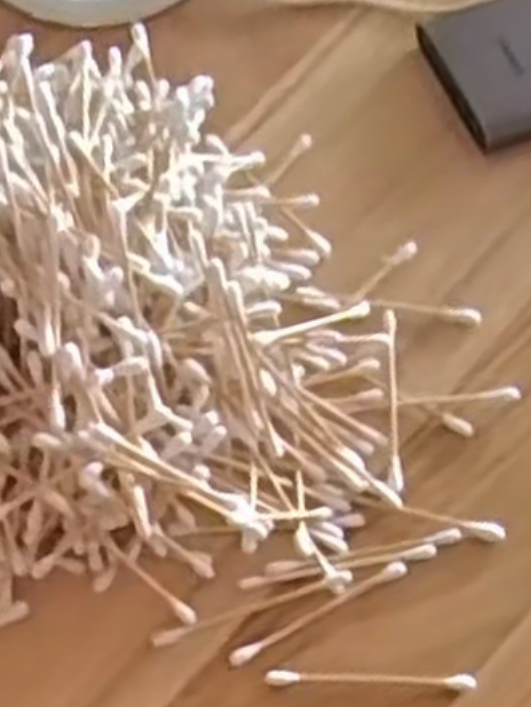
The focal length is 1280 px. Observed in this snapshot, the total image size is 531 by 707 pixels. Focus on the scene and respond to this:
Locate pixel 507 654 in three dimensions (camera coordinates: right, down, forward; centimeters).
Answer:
(8.4, 10.5, 43.8)

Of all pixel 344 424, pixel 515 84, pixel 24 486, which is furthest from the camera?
pixel 515 84

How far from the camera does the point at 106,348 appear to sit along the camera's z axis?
434 millimetres

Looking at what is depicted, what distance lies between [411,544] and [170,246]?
13.7cm

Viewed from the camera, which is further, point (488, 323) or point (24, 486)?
point (488, 323)

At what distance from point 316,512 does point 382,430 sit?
4.2 cm

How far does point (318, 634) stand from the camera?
0.442m

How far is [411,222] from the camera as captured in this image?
0.523 metres

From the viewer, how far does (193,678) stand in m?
0.436

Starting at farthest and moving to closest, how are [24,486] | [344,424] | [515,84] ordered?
[515,84] > [344,424] > [24,486]

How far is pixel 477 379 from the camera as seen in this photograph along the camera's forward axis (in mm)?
492

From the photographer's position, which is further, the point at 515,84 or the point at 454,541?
the point at 515,84

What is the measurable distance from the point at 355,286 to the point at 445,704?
16.9 cm

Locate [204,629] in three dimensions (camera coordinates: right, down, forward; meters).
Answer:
(-0.021, 0.097, 0.443)

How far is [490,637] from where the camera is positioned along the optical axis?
0.442 m

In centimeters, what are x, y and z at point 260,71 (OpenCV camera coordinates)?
(-0.2, -12.3, 56.8)

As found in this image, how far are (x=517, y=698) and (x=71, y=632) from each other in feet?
0.512

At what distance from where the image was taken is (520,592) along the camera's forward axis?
45.2 centimetres

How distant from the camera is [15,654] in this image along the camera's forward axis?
44.0 centimetres

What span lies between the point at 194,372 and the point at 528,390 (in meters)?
0.134

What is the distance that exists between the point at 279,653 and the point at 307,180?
0.653 feet

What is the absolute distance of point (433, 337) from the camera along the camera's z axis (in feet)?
1.640

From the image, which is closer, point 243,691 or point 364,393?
point 243,691
